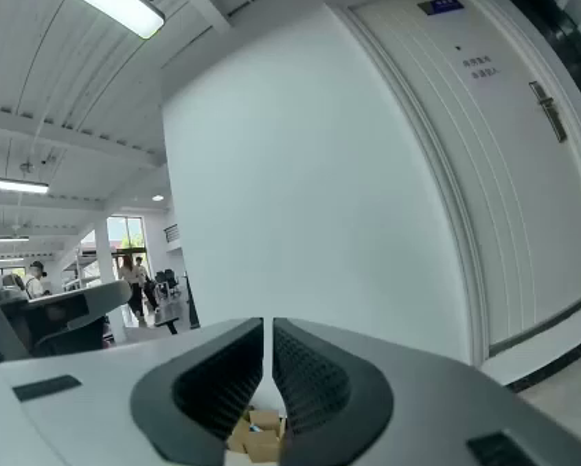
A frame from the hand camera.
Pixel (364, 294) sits 96 centimetres from the camera.
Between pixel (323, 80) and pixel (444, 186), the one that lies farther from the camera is pixel (323, 80).
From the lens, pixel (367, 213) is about 94 centimetres away.
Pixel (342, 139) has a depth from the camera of 95 centimetres.
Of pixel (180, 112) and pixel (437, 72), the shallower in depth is pixel (437, 72).
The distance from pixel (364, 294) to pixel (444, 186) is 61 centimetres.
